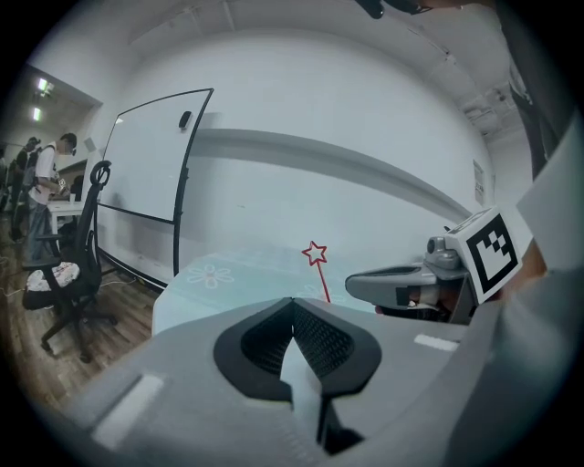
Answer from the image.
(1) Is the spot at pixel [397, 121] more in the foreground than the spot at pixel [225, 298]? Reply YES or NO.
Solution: NO.
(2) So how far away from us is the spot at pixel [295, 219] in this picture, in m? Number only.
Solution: 0.982
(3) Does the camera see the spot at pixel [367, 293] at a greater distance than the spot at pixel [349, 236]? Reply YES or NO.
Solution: NO.
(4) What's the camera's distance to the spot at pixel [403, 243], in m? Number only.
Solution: 1.046
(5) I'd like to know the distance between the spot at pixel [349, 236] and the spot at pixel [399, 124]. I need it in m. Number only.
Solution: 1.026
